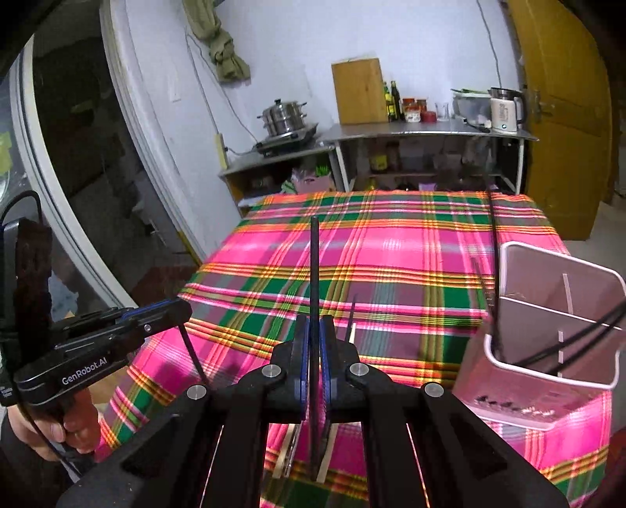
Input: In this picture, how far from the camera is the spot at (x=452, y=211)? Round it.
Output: Estimated at 0.43 m.
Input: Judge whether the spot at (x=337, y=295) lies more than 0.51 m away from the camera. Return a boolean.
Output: false
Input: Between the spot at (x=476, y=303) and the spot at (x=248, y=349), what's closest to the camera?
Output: The spot at (x=476, y=303).
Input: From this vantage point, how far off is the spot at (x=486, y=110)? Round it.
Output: Its depth is about 0.84 m.
